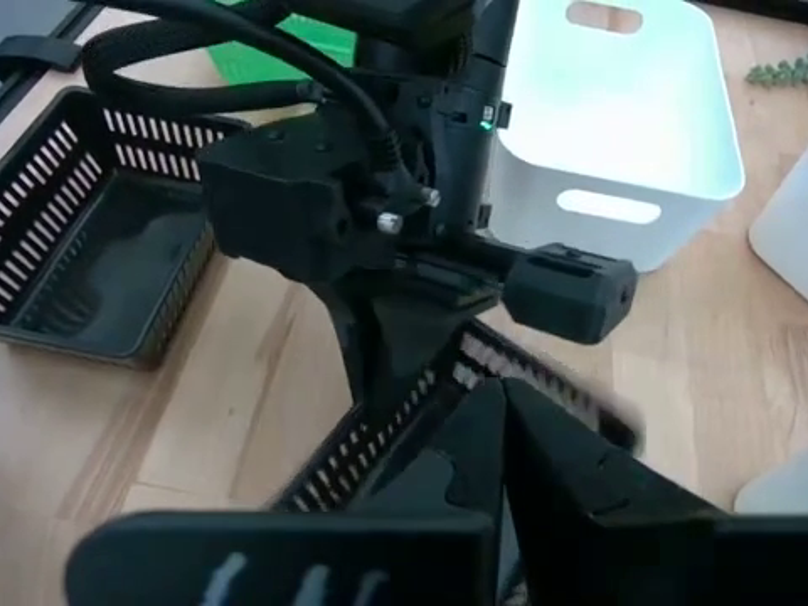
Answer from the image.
Could you check whether the gripper is right or left of the black slotted plastic basket at pixel (x=61, y=266) in this image?
right
Going sideways, which direction moves the gripper away from the green basket at pixel (x=244, y=64): right or left?
right
Considering only the vertical axis of the image, is the black slotted plastic basket at pixel (x=61, y=266) down or up from the green basket at pixel (x=244, y=64)?
down
